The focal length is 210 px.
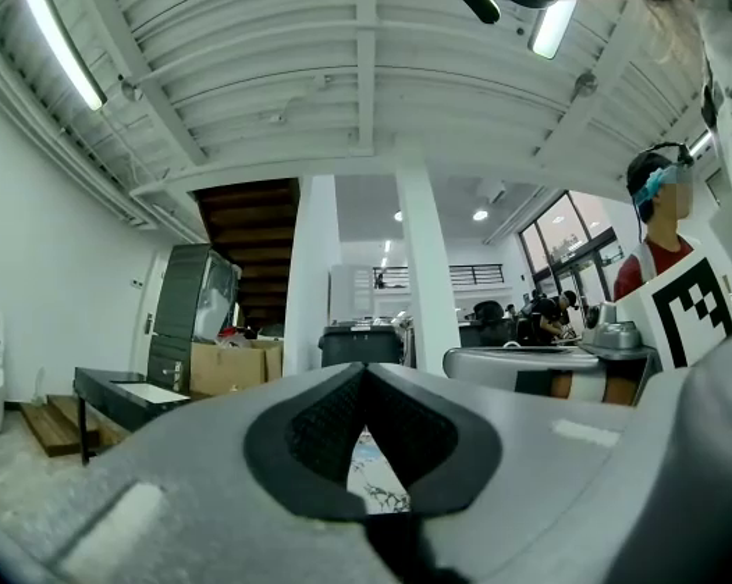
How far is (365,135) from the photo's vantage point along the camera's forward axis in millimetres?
1365

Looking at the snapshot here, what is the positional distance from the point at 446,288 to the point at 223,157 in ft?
7.177

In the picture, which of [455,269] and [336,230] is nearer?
[336,230]

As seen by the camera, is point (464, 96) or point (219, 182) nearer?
point (464, 96)

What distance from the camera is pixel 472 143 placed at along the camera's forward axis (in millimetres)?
1551

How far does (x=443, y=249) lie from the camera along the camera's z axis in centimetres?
125.0

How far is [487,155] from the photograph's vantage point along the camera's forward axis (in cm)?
155.4

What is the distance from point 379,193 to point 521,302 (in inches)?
228.09

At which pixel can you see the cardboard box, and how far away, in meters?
[240, 363], 1.068 meters

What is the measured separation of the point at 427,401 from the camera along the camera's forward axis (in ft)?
0.227

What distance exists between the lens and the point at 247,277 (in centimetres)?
263.9

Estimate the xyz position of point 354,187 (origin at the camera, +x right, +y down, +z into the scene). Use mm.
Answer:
(-256, -2304, 4243)

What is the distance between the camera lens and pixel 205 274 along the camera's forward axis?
1480mm

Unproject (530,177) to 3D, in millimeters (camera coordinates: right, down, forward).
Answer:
(1706, -1114, 1631)

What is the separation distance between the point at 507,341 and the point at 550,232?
20.702 ft

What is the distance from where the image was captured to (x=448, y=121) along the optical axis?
1.353m

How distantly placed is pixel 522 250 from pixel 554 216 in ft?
6.236

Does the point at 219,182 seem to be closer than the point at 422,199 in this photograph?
No
